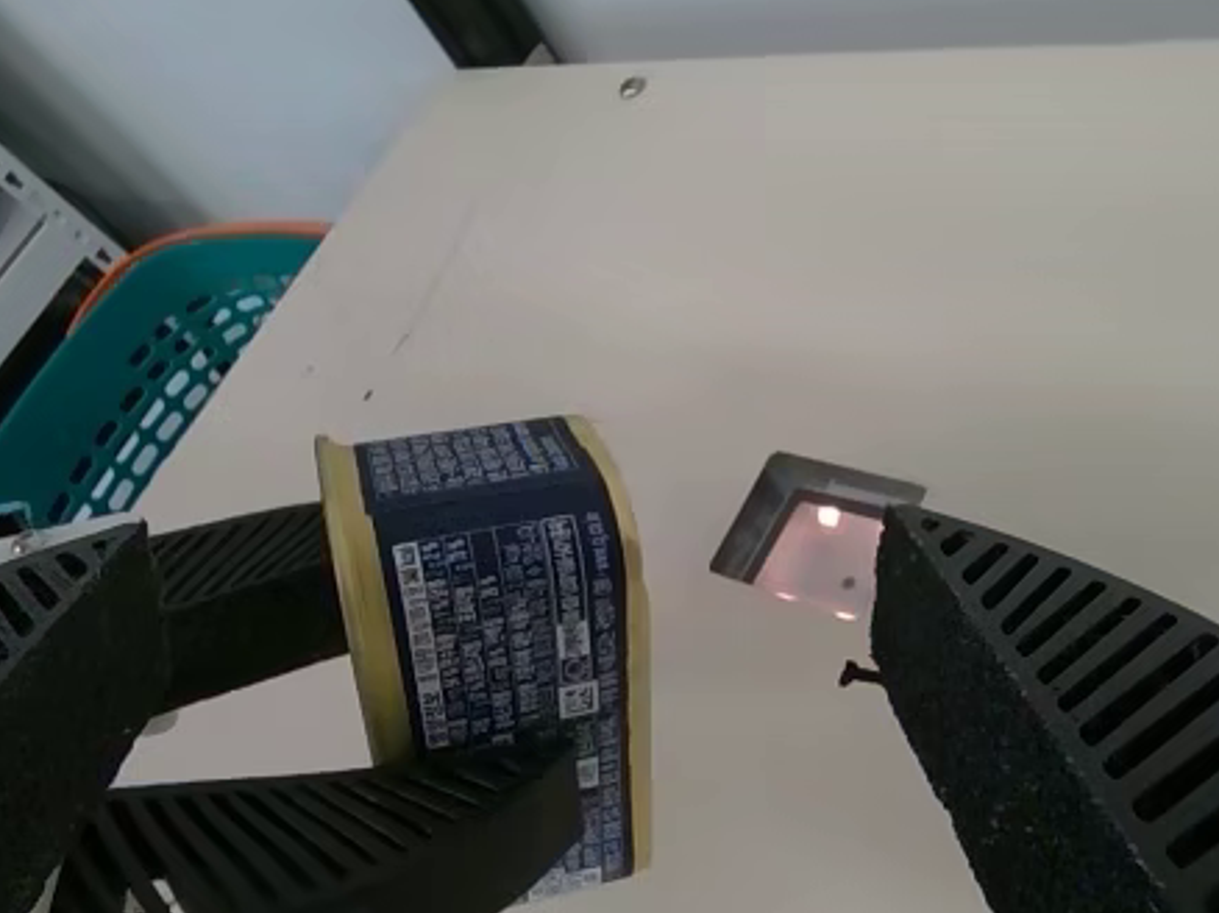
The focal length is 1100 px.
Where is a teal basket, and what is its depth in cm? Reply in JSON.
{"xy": [146, 360], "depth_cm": 88.0}
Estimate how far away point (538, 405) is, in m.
0.47
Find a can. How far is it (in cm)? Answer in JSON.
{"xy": [485, 549], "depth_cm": 17.2}
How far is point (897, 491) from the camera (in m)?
0.36
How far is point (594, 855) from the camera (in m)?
0.21
